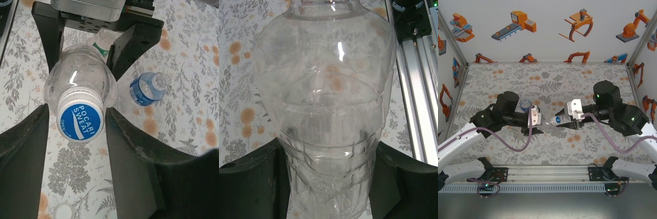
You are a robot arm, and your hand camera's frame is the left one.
### Quick sanity check: is the blue-labelled bottle seen at (147, 89) closer than 20 centimeters to the end effector tips? Reply YES or NO.
NO

### Sideways adjustment for the loose white cap seen at (61, 213)? Measure in cm. No need to be exact. Digits only. Count right as positive.
-3

### From the fingertips, how far forward (along the gripper axis) is the loose white cap seen at (61, 213)? Measure in cm. No need to be exact. Digits only.
1

